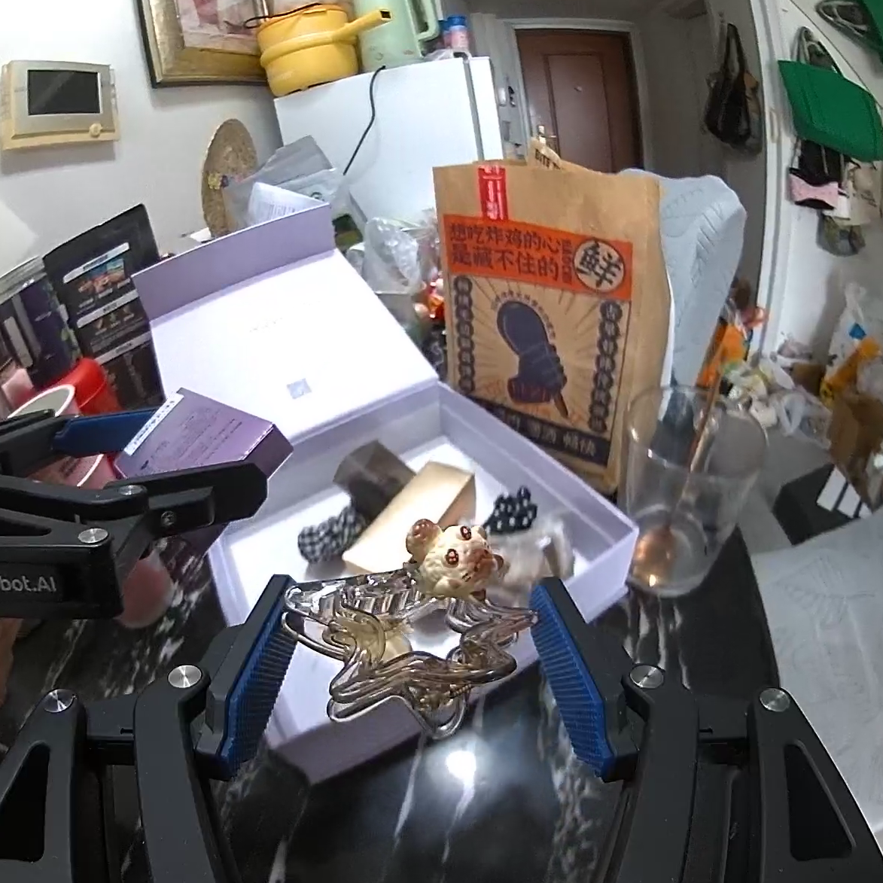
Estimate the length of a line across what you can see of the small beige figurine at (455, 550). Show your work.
Real size ≈ 1.7 cm
Opposite edges: (449, 597), (459, 525)
Size in the image = √((459 - 449)² + (597 - 525)²) = 73 px
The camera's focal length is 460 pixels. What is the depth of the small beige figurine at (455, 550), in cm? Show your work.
Depth = focal length · real size / size in the image = 460 · 1.7 / 73 = 10.7 cm
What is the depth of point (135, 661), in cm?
27.2
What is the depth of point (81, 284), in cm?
37.3
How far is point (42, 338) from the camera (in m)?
0.30
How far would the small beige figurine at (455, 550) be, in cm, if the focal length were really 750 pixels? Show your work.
Depth = focal length · real size / size in the image = 750 · 1.7 / 73 = 17.5 cm
